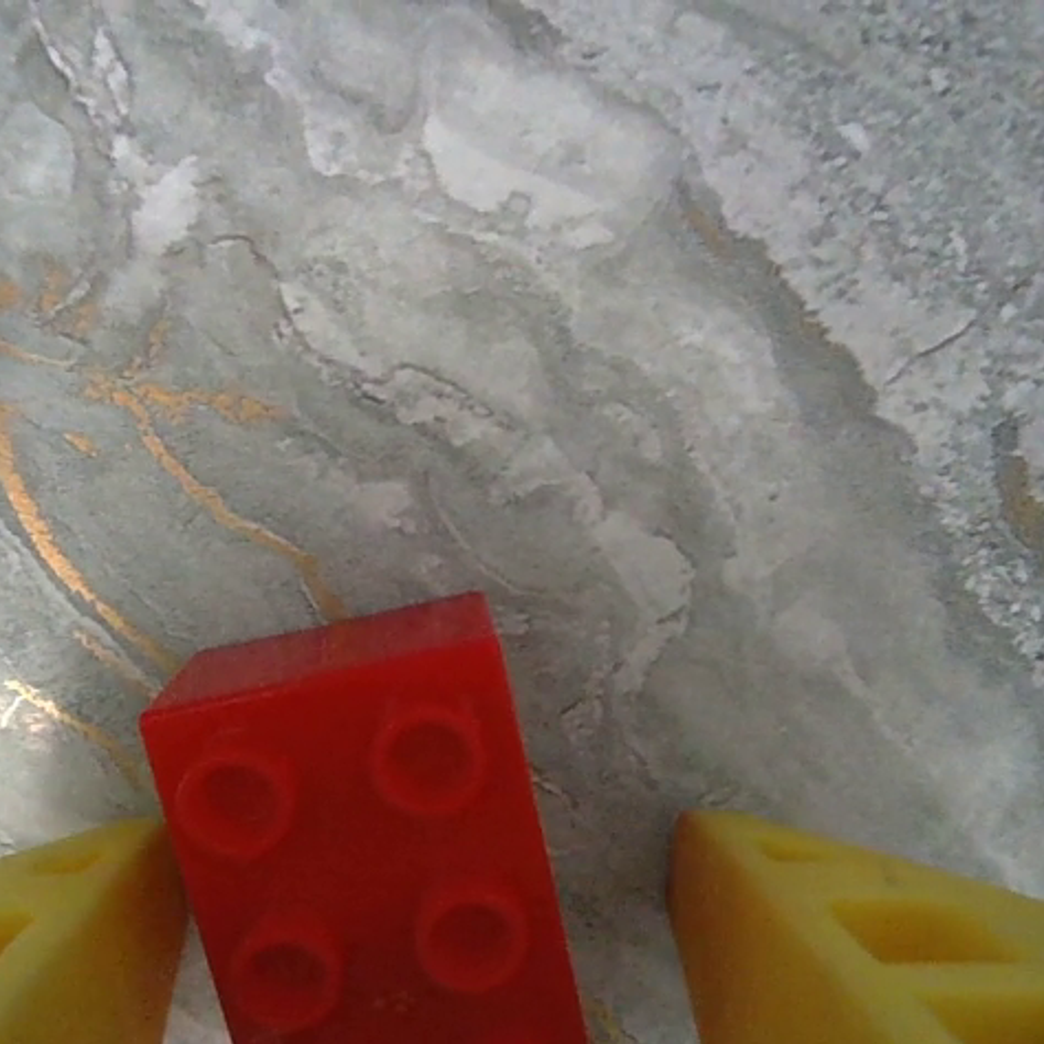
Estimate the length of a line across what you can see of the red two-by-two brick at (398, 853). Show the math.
Real size ≈ 3.1 cm
Edges: (190, 899), (539, 822)
Size in the image = √((539 - 190)² + (899 - 822)²) = 357 px
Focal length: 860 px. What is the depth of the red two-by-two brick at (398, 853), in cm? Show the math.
Depth = focal length × real size / size in the image = 860 × 3.1 / 357 = 7.5 cm
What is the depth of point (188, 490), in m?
0.09
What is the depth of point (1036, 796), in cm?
9.3
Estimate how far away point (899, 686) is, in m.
0.09
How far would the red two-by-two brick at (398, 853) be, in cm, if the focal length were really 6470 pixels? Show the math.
Depth = focal length × real size / size in the image = 6470 × 3.1 / 357 = 56.2 cm
